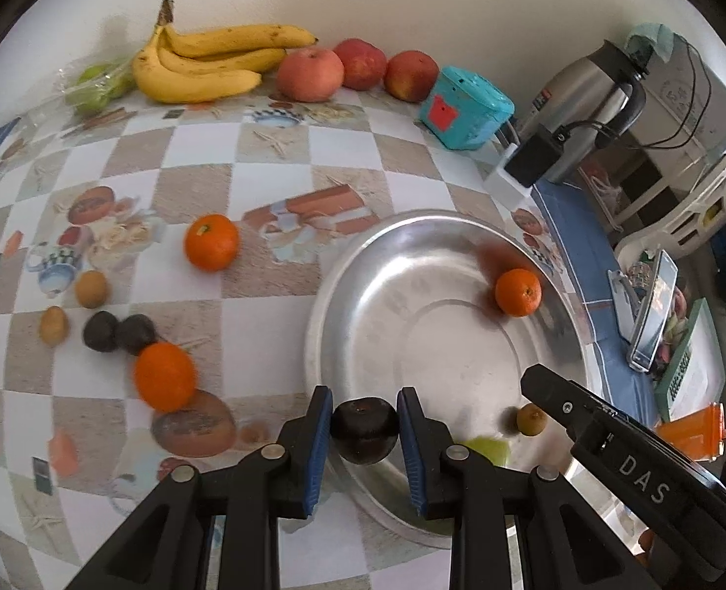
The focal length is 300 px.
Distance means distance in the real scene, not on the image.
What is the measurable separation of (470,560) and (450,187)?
0.998ft

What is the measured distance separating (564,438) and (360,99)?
1.371ft

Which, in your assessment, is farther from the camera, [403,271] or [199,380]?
[403,271]

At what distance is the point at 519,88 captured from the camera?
413mm

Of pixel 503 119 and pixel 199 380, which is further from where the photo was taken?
pixel 503 119

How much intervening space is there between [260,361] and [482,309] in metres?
0.17

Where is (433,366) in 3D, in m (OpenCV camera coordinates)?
(0.048, 0.048, 0.199)

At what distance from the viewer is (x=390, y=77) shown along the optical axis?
32.3 cm

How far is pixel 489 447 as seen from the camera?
148 mm

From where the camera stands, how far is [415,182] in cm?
27.0

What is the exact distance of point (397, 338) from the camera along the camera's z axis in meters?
0.20

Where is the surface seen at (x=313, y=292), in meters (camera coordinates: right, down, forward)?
(-0.032, -0.002, 0.196)

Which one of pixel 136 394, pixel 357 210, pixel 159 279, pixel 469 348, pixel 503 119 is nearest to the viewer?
pixel 136 394

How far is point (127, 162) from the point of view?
0.629ft

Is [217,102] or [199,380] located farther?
[217,102]

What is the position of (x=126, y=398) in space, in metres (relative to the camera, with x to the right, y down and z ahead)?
(-0.141, 0.058, 0.131)

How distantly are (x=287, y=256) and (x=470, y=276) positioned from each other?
147 mm

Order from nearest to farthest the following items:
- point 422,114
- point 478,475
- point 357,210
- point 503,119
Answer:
point 478,475 → point 357,210 → point 503,119 → point 422,114

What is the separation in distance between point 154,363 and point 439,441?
0.13 m

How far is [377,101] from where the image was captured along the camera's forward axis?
329 mm

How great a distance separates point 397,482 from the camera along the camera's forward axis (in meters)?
0.15

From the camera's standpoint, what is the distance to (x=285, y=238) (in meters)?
0.21

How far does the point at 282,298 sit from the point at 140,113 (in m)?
0.28
